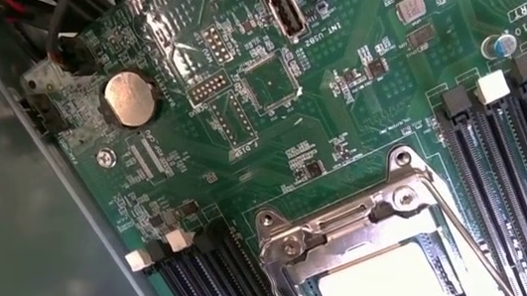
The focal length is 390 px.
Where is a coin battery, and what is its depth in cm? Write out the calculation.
Pixel: (131, 98)
Endpoints: (117, 74), (146, 122)
Span in pixels = √((146 - 117)² + (122 - 74)²) = 56 px
Actual span ≈ 2.0 cm
Distance from the camera = focal length × actual span / span in pixels = 390 × 2.0 / 56 = 13.9 cm
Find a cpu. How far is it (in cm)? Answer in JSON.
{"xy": [388, 294], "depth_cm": 15.2}
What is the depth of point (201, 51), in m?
0.140
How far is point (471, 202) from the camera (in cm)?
14.0
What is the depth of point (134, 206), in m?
0.166
